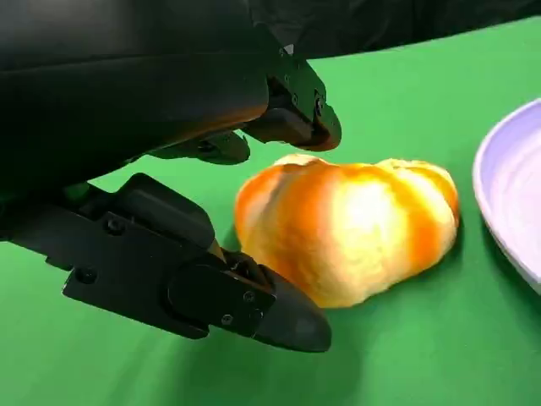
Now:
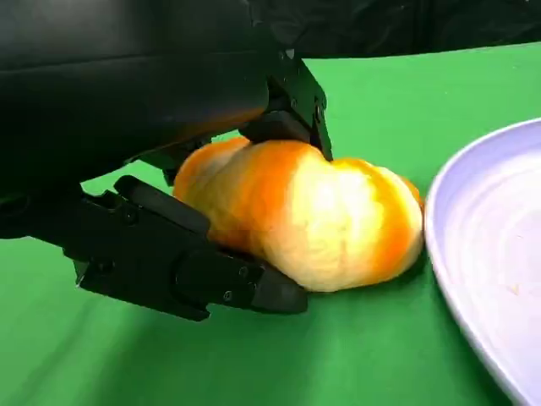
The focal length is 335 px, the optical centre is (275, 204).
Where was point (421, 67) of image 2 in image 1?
[426, 54]
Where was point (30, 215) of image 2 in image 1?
on the gripper
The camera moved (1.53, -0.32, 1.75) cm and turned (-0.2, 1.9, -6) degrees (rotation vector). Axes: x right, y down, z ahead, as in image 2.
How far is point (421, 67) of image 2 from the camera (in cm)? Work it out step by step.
Same point in image 1: (426, 54)
Lens distortion: small
With the camera's turn undone = (426, 54) rotated by (0.2, -1.9, 6) degrees = (428, 71)
Shift in x = 428 − 421 = 7 px, too small to triangulate
Depth ≈ 33.1 cm
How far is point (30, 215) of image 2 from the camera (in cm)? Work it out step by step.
Same point in image 1: it moves with the camera, so can't triangulate
Depth ≈ 6.8 cm
